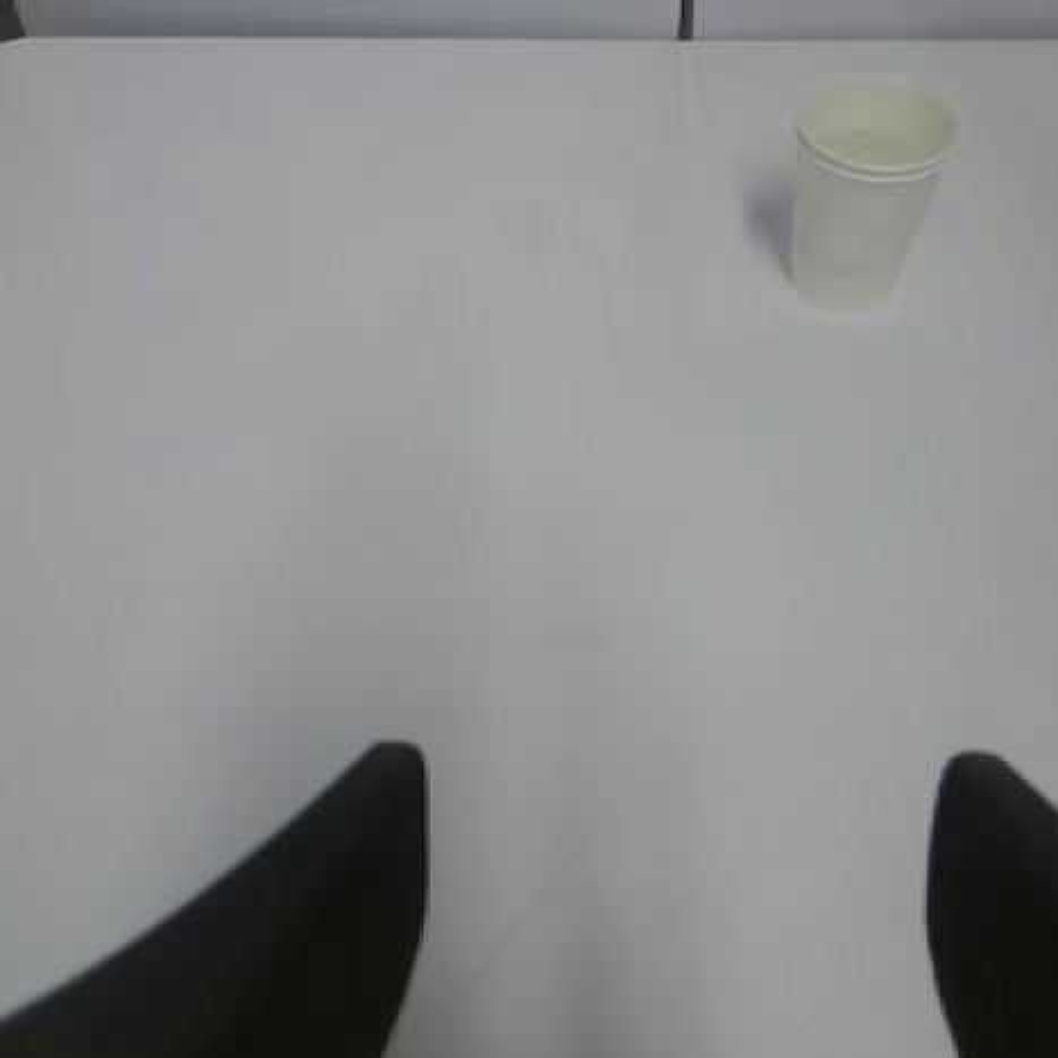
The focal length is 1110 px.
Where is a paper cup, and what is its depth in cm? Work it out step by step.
Location: (875, 134)
Opposite edges: (806, 294), (899, 78)
Size in the image = sqrt((899 - 806)^2 + (294 - 78)^2) = 235 px
Physical size ≈ 10.2 cm
Distance from the camera = focal length * physical size / size in the image = 1110 * 10.2 / 235 = 48.2 cm
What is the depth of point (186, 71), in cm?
62.6
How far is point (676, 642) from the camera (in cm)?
40.4
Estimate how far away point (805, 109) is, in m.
0.491
